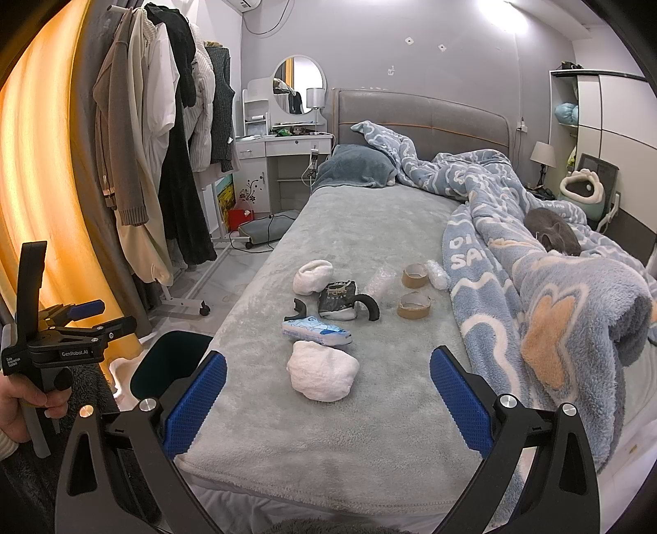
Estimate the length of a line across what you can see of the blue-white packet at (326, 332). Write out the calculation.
Real size ≈ 8.7 cm
Opposite edges: (282, 322), (351, 339)
Apparent size = √((351 - 282)² + (339 - 322)²) = 71 px
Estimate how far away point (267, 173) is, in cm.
174.5
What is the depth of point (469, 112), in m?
1.47
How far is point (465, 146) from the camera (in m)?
1.56
